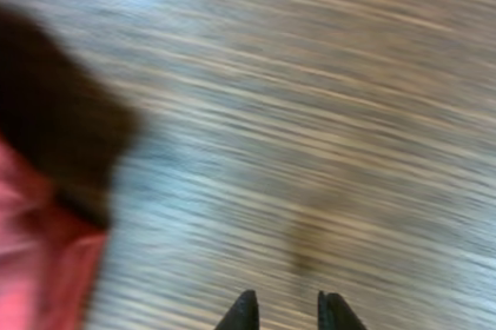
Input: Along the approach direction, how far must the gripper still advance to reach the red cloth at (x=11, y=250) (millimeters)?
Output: It's 7 mm.
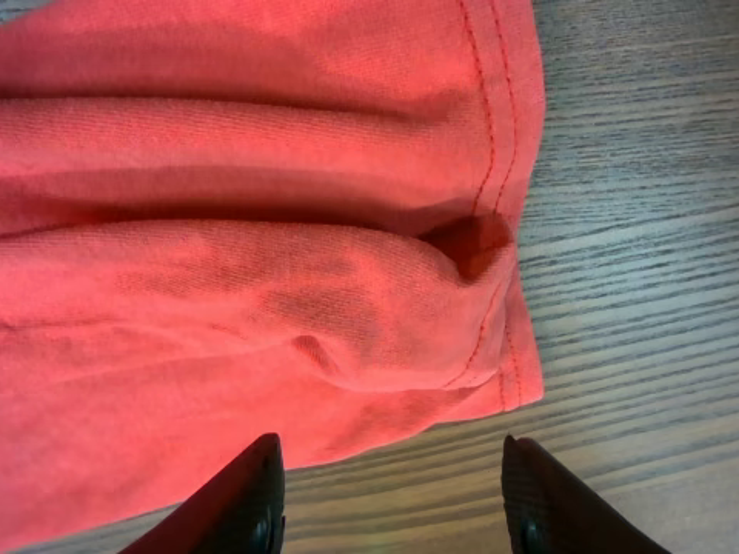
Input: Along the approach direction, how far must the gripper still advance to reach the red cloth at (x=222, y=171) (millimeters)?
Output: It's 48 mm.
